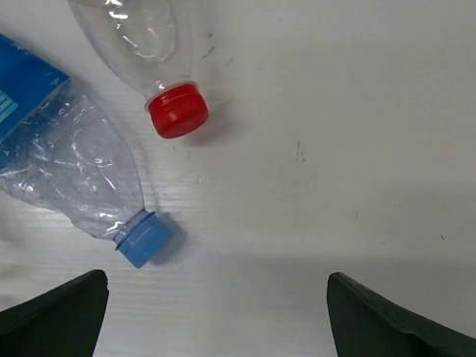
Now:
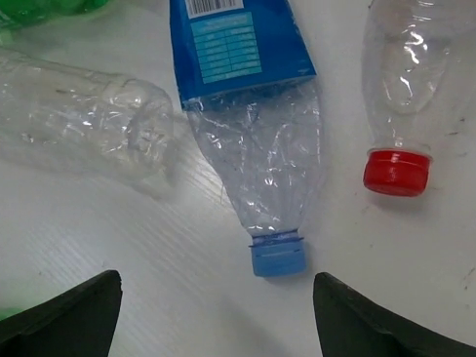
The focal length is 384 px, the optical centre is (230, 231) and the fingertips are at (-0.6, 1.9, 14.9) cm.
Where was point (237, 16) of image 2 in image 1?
out of view
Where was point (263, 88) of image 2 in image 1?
[33, 118]
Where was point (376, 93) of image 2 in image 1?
[118, 61]
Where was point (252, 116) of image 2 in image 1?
[42, 146]
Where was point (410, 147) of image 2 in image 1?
[169, 85]
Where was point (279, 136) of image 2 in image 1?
[76, 146]
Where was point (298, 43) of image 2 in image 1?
[35, 61]
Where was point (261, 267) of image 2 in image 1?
[136, 257]
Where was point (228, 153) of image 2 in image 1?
[41, 189]
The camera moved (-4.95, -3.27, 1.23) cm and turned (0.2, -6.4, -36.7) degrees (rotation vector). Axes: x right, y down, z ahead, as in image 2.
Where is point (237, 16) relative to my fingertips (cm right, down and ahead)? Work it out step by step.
Match in image 1: out of view, so can't triangulate
Depth by eye ≈ 20.9 cm
Right of the camera = (x - centre x) · depth / focal length = (237 - 230) · 20.9 / 384 = 0.4 cm
Down from the camera = (y - centre y) · depth / focal length = (16 - 231) · 20.9 / 384 = -11.7 cm
Offset = (right, down, depth) - fingertips = (0.4, -11.7, 20.9) - (-0.6, 1.9, 14.9) = (1.0, -13.6, 6.0) cm
Would closing now pinch that exact spot? no
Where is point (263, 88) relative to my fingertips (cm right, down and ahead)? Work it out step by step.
Match in image 1: (33, 118)
Lens distortion: small
With the camera's turn undone = (33, 118) rotated by (-0.2, 6.4, 36.7) degrees = (182, 45)
Parallax in x = 182 - 263 = -81 px
Pixels from centre = 182 - 230 = -48 px
Depth = (focal length · move right - pixels from centre · move ahead) / parallax = (384 · (-4.95) - (-48) · 1.23) / (-81) = (-1900.8 - (-59.04)) / (-81) = -1841.76 / (-81) = 22.7 cm
Right of the camera = (x - centre x) · depth / focal length = (263 - 230) · 22.7 / 384 = 2.0 cm
Down from the camera = (y - centre y) · depth / focal length = (88 - 231) · 22.7 / 384 = -8.5 cm
Offset = (right, down, depth) - fingertips = (2.0, -8.5, 22.7) - (-0.6, 1.9, 14.9) = (2.6, -10.4, 7.8) cm
Would closing now pinch that exact spot? no
